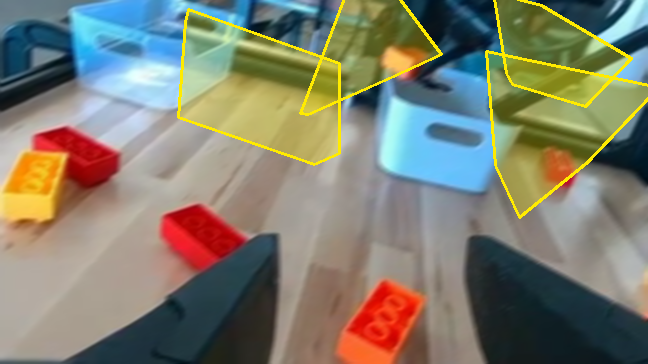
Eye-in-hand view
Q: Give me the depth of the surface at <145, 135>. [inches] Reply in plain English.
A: From where the picture was taken, the surface at <145, 135> is about 20.3 in away.
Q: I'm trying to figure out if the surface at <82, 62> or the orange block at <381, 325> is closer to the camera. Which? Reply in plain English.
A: Checking the surface at <82, 62> against the orange block at <381, 325>, the one with less depth is the orange block at <381, 325>.
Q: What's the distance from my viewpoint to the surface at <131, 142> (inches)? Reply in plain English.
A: Looking through the camera, the surface at <131, 142> is about 19.5 in away.
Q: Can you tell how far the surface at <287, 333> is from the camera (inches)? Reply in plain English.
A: The distance from the camera to the surface at <287, 333> comes out to 12.7 in.
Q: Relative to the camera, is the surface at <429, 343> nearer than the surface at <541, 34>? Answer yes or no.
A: Yes
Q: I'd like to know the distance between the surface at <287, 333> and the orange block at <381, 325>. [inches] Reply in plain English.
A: From the surface at <287, 333> to the orange block at <381, 325> it is 2.3 in.
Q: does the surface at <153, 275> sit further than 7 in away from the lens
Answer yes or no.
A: Yes
